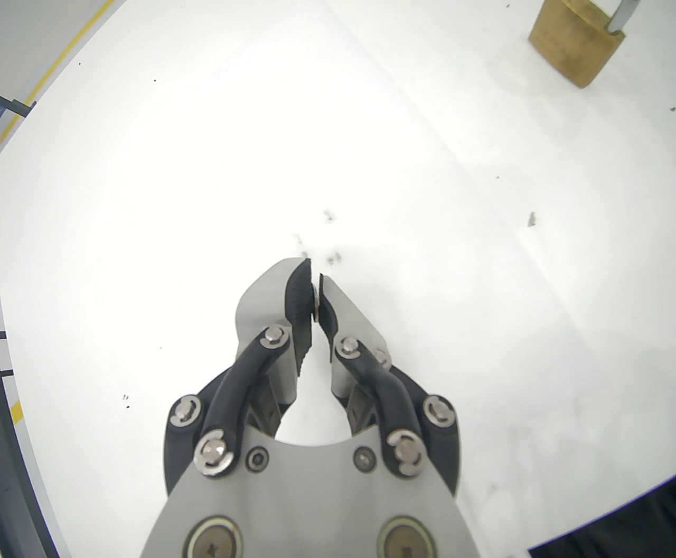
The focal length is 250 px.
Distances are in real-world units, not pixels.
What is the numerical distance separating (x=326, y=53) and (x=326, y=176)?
0.095 meters

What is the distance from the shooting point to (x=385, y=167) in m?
0.153

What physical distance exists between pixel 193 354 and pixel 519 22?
30.8cm

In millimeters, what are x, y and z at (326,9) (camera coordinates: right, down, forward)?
(5, -204, 176)

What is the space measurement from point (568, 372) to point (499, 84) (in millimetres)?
165

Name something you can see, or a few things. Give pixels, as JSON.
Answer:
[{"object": "padlock", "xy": [575, 38]}, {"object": "key", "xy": [315, 306]}]

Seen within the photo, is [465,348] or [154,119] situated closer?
[465,348]

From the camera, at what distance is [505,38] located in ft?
0.459

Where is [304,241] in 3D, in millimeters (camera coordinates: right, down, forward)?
(-10, -26, 163)

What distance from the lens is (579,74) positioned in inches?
4.77

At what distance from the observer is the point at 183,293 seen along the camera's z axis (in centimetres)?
18.8

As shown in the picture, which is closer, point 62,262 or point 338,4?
point 338,4

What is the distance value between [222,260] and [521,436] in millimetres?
206

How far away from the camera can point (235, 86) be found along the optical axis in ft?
0.631

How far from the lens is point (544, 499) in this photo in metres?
0.116

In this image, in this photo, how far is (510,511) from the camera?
12.0cm

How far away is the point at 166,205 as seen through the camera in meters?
0.201
